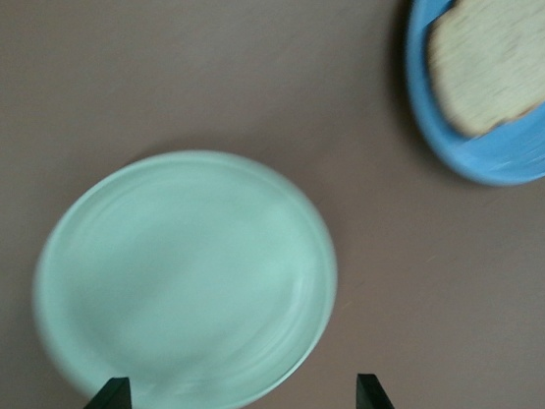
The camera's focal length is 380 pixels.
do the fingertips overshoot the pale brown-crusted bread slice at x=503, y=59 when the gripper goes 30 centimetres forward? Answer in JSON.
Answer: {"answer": true}
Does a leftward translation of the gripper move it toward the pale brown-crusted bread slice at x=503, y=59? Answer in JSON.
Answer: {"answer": false}
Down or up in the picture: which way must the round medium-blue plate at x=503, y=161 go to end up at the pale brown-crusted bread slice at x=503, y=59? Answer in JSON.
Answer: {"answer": "up"}
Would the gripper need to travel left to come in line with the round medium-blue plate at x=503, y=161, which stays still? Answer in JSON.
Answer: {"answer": false}
